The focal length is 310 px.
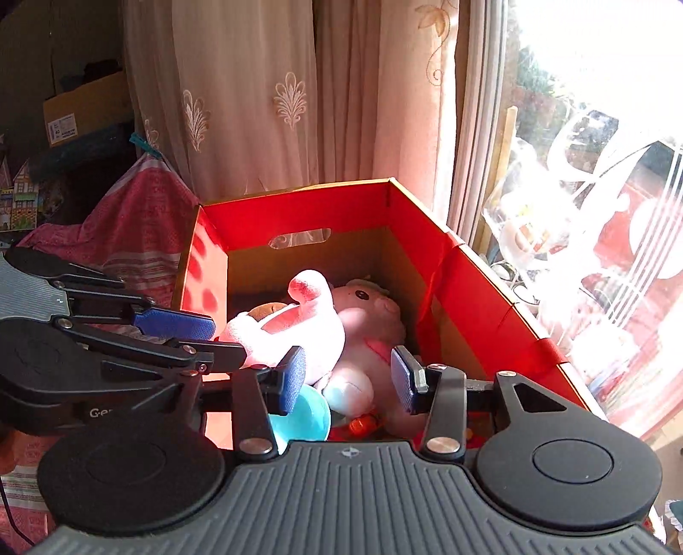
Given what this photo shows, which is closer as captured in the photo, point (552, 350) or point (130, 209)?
point (552, 350)

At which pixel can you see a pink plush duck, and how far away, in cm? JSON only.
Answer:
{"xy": [299, 316], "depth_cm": 28.8}

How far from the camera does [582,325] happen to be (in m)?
0.50

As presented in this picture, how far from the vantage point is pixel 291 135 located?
1.685 ft

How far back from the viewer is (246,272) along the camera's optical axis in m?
0.42

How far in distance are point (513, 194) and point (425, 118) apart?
31.3 centimetres

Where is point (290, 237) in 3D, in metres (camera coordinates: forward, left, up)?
(0.424, 0.081, 0.052)

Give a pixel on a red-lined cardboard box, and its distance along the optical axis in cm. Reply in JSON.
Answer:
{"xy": [299, 209], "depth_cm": 39.0}

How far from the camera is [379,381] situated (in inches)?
12.04

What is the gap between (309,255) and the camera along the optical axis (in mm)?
444

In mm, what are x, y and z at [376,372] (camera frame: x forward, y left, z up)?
(312, -25, -97)

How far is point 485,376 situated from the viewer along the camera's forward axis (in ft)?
0.85

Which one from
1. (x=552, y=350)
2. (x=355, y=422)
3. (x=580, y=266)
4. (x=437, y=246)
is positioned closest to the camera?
(x=552, y=350)

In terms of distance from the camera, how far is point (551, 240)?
55.2cm

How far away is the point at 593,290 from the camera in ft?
1.51

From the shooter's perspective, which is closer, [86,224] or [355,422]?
[355,422]

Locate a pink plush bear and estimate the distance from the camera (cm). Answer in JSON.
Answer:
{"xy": [367, 316], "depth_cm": 36.0}

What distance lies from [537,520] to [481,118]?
76.9 centimetres

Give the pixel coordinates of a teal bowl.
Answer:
[307,419]

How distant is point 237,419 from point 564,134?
600mm

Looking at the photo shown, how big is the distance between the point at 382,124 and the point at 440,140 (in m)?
0.11

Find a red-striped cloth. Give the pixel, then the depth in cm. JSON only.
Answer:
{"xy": [141, 222], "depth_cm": 50.9}
